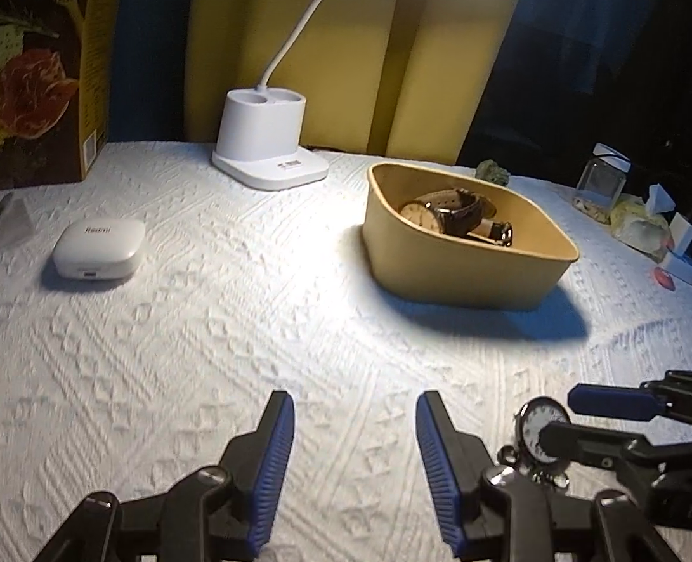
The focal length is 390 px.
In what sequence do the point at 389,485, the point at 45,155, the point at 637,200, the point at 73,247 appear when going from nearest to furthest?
the point at 389,485 < the point at 73,247 < the point at 45,155 < the point at 637,200

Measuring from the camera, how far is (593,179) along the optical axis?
50.5 cm

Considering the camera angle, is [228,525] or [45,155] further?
[45,155]

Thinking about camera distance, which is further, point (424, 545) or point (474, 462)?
point (424, 545)

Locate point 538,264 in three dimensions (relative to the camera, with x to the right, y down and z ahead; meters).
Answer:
(0.131, -0.013, 0.243)

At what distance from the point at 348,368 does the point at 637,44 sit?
55.28 inches

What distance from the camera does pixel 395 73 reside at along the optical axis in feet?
1.45

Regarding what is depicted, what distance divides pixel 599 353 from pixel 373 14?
411 millimetres

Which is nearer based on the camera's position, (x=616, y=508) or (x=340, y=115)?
(x=616, y=508)

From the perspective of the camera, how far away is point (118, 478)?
12.3cm

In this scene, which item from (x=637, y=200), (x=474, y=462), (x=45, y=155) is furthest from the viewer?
(x=637, y=200)

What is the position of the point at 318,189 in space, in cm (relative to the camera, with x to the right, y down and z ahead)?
(-2.7, -8.7, 36.7)

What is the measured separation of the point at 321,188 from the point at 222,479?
326mm

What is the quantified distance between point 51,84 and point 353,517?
1.210 ft

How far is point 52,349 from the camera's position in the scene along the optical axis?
0.519 ft

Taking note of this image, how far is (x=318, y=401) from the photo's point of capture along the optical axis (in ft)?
0.59

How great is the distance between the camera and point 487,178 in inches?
18.47

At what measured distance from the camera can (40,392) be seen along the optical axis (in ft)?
0.45

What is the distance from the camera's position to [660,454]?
105mm

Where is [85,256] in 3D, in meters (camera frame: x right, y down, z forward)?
(-0.152, -0.016, 0.191)

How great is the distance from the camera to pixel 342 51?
38.8 centimetres

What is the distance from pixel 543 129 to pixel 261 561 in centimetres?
103.2

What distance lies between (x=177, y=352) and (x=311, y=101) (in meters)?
0.34
